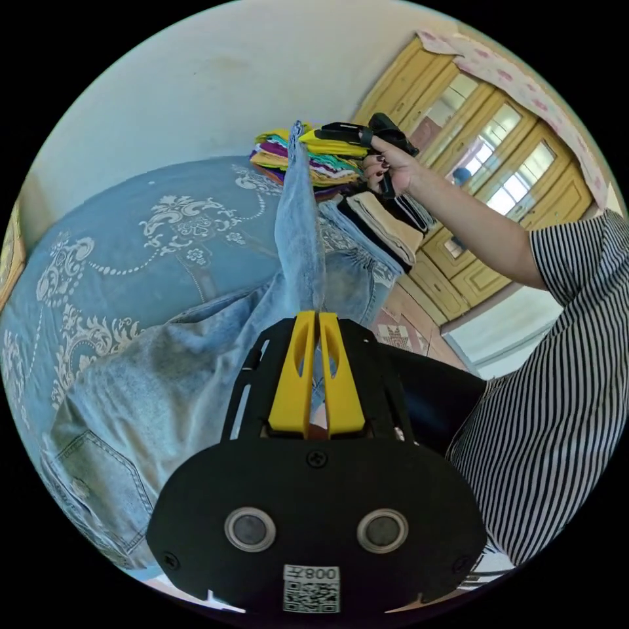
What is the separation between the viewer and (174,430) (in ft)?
0.657

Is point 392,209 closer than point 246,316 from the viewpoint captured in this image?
No

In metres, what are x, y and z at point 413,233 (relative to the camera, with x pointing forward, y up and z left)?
(0.824, 0.450, -0.506)

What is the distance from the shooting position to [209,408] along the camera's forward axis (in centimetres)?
26.8

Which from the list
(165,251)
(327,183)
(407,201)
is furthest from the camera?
(407,201)

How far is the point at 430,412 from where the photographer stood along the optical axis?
0.366 m

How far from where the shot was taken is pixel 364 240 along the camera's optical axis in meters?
0.712

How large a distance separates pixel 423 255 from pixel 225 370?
2.044 metres

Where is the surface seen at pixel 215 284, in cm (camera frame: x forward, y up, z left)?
(39.5, 8.3, 24.0)

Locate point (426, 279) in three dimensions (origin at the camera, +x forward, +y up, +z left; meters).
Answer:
(1.819, 0.452, -1.239)

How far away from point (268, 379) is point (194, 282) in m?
0.415

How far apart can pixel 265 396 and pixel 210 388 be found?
290 mm

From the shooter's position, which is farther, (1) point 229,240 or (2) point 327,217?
(2) point 327,217

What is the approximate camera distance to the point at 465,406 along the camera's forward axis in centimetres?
31.9

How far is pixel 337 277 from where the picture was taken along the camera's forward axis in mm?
550

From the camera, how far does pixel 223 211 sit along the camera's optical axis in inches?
20.47

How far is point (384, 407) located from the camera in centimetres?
6.6

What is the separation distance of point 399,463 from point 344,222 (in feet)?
2.673

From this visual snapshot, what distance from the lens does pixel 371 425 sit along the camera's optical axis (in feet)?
0.200

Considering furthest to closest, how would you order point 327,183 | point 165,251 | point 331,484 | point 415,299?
point 415,299
point 327,183
point 165,251
point 331,484

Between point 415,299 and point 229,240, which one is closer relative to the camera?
point 229,240

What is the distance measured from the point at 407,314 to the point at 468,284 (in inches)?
31.72

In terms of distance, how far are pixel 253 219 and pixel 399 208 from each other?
87.5 centimetres
